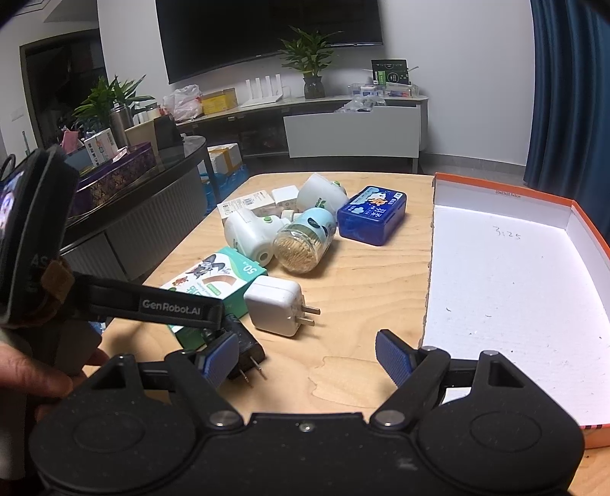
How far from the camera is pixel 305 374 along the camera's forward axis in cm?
19.7

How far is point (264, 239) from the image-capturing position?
0.276 metres

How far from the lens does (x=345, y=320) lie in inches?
9.10

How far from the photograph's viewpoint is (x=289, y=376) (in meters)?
0.197

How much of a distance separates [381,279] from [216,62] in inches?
68.57

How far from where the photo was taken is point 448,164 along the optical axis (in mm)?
1477

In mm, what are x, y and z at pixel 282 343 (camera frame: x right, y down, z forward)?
(-20, 60, 221)

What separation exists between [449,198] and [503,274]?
0.146 meters

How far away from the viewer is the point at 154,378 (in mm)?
79

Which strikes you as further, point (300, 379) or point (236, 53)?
point (236, 53)

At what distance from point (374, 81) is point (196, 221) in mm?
1208

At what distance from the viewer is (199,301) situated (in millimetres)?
149

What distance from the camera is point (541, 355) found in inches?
6.39

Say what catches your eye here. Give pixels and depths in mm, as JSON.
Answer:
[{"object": "white charger", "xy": [276, 306], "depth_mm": 204}, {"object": "orange-edged cardboard tray", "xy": [506, 274], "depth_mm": 239}, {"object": "black plug", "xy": [246, 357], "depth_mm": 196}, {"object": "blue plastic case", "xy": [372, 219], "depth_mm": 293}]

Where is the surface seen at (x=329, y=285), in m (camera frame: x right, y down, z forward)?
(0.021, 0.016, 0.267)

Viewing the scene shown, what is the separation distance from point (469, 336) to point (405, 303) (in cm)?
6.5

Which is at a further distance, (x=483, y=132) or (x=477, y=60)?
(x=483, y=132)

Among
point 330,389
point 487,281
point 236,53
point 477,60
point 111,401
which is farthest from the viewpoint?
point 236,53
